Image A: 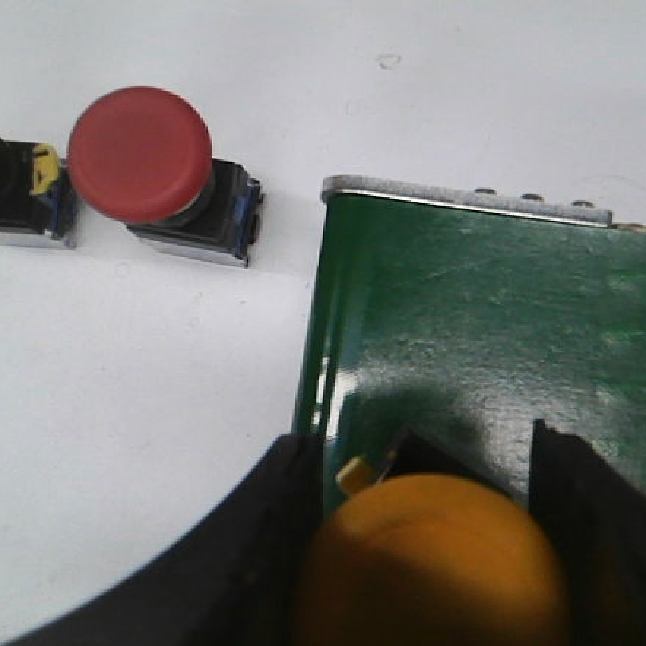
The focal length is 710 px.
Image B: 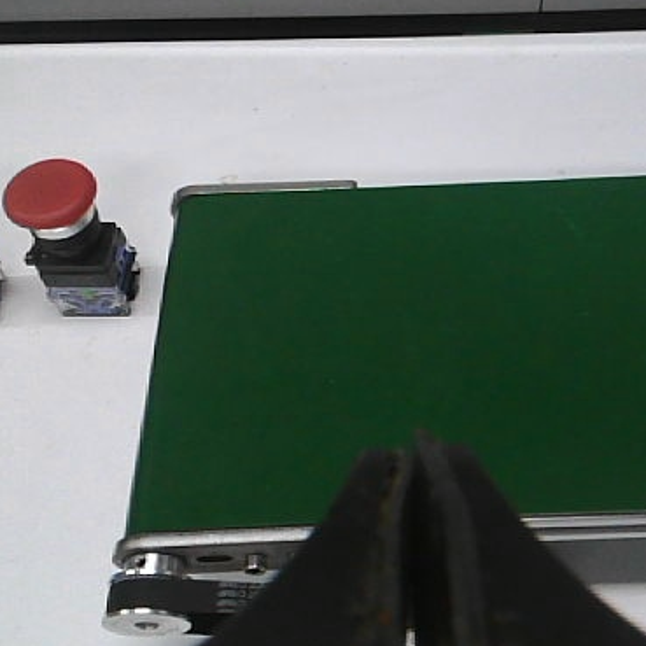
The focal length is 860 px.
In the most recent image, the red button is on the left.
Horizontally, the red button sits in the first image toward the left.
